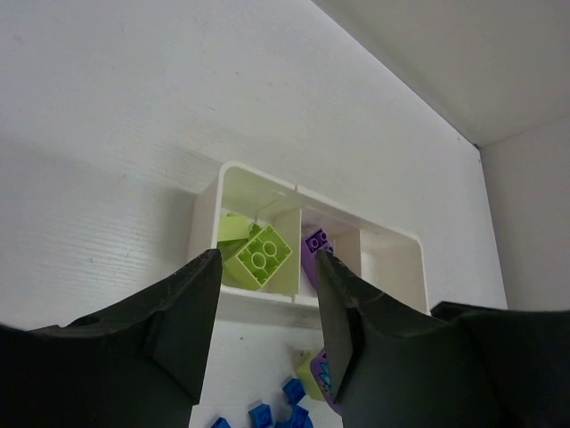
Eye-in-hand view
Which of the purple lego at (317,241) or the small blue brick at (294,390) survives longer if the picture is cropped downward from its top? The small blue brick.
In a Cartesian frame with y pointing up over the image, would subtracting the y of the small blue brick at (294,390) from the y of the purple lego at (317,241) give a positive or negative number? Positive.
Would the test x > width / 2 evaluate to true for the white container tray at (383,254)? Yes.
